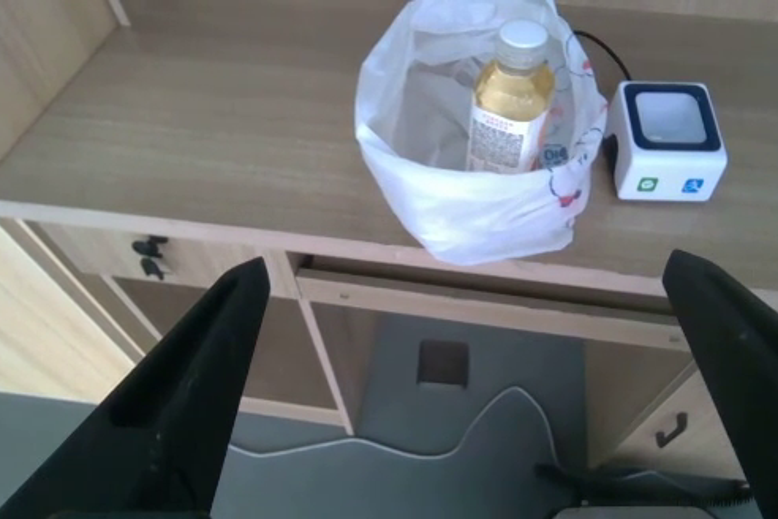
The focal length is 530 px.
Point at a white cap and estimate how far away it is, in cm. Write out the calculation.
Location: (522, 38)
Opposite edges: (497, 44), (544, 44)
Apparent span = 544 - 497 = 47 px
Physical span ≈ 3.5 cm
Distance from the camera = focal length * physical span / apparent span = 530 * 3.5 / 47 = 39.5 cm
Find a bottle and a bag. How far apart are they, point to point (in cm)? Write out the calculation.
Bottle: at (516, 84), depth ≈ 40.2 cm
Bag: at (484, 215), depth ≈ 42.2 cm
Offset in the image plane ≈ 10.1 cm
Depth offset = 42.2 - 40.2 = 2.0 cm
Straight-line distance = sqrt(offset in the image plane^2 + depth offset^2) = sqrt(10.1^2 + 2.0^2) = 10.3 cm
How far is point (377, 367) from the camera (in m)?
1.188
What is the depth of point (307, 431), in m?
1.111
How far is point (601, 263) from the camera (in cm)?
48.7
